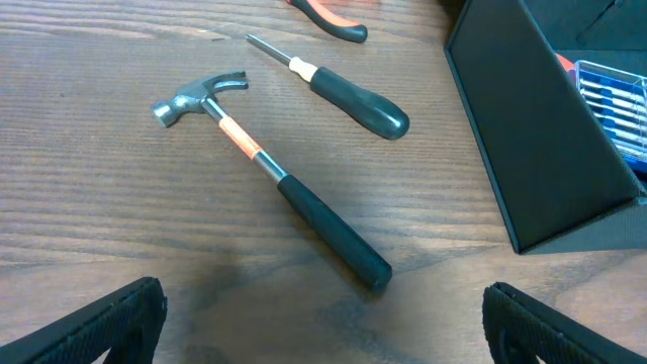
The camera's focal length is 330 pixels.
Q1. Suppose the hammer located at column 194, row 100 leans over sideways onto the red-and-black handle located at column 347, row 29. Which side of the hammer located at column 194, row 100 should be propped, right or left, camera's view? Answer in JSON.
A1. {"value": "right"}

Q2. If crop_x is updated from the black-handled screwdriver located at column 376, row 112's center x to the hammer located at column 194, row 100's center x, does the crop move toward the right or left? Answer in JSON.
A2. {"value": "left"}

